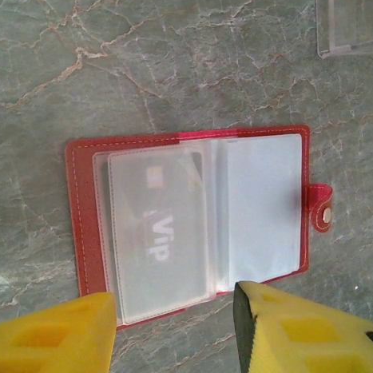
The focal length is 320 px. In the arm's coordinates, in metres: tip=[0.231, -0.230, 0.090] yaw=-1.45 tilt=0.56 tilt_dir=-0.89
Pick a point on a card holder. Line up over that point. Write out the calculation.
Card holder: pixel (82, 221)
Going straight down, the gripper lands at: (107, 231)
Gap right in the image ≈ -0.012 m
Gap up in the image ≈ 0.007 m
Image right, in the arm's axes = (cos(yaw), sin(yaw)) = (cos(-1.45), sin(-1.45)) = (0.121, -0.993)
Image up, in the arm's axes = (-sin(yaw), cos(yaw)) = (0.993, 0.121)
Move = gap right × image right + gap up × image up = -0.012 × (0.121, -0.993) + 0.007 × (0.993, 0.121) = (0.005, 0.013) m
Target = tip + move = (0.231, -0.230) + (0.005, 0.013) = (0.236, -0.217) m
Distance to move = √(0.005² + 0.013²) = 0.014 m
Lined up to begin with (within 0.02 m)? 0.014 < 0.02, so yes
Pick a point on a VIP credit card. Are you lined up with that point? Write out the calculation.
VIP credit card: pixel (158, 229)
Going straight down, the gripper lands at: (107, 231)
Gap right in the image ≈ 0.026 m
Gap up in the image ≈ -0.003 m
Image right, in the arm's axes = (cos(yaw), sin(yaw)) = (cos(-1.45), sin(-1.45)) = (0.121, -0.993)
Image up, in the arm's axes = (-sin(yaw), cos(yaw)) = (0.993, 0.121)
Move = gap right × image right + gap up × image up = 0.026 × (0.121, -0.993) + (-0.003) × (0.993, 0.121) = (0.000, -0.026) m
Target = tip + move = (0.231, -0.230) + (0.000, -0.026) = (0.231, -0.256) m
Distance to move = √(0.000² + (-0.026)²) = 0.026 m
Lined up (within 0.02 m)? 0.026 ≥ 0.02, so no
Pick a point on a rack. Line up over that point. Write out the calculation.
Rack: pixel (366, 25)
Going straight down, the gripper lands at: (107, 231)
Gap right in the image ≈ 0.192 m
Gap up in the image ≈ 0.120 m
Image right, in the arm's axes = (cos(yaw), sin(yaw)) = (cos(-1.45), sin(-1.45)) = (0.121, -0.993)
Image up, in the arm's axes = (-sin(yaw), cos(yaw)) = (0.993, 0.121)
Move = gap right × image right + gap up × image up = 0.192 × (0.121, -0.993) + 0.120 × (0.993, 0.121) = (0.142, -0.176) m
Target = tip + move = (0.231, -0.230) + (0.142, -0.176) = (0.373, -0.406) m
Distance to move = √(0.142² + (-0.176)²) = 0.226 m
Lined up to begin with (within 0.02 m)? 0.226 ≥ 0.02, so no
